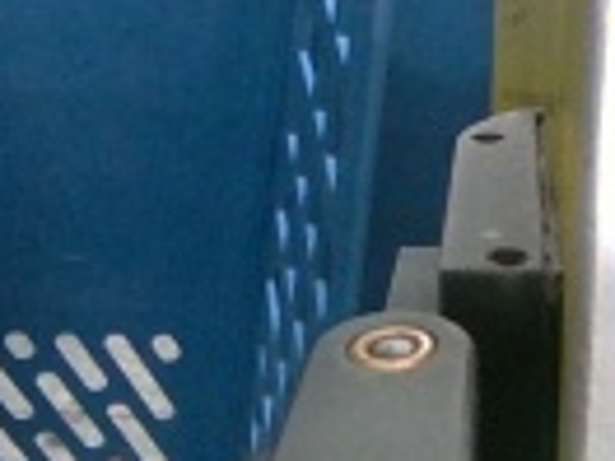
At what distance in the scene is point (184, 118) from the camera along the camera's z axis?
234 mm

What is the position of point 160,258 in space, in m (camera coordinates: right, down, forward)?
(-0.032, 0.006, 0.252)

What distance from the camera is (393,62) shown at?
0.23m

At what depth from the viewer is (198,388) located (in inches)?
10.74

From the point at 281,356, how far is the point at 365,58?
0.09 metres

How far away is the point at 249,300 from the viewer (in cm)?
26.0

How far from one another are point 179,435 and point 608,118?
22.5 centimetres

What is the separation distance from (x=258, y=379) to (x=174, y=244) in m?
0.04

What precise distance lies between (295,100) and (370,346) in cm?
13.6

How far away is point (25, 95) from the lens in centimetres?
22.8

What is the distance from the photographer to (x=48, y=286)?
253mm

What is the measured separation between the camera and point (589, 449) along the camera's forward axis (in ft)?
0.24

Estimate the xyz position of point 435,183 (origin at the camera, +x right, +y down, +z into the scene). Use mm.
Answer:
(32, -11, 249)

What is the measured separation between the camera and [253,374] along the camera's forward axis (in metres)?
0.27

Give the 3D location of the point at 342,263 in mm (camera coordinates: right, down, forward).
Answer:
(6, 5, 153)

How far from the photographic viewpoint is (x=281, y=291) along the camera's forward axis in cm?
21.7

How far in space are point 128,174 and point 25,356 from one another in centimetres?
5.5
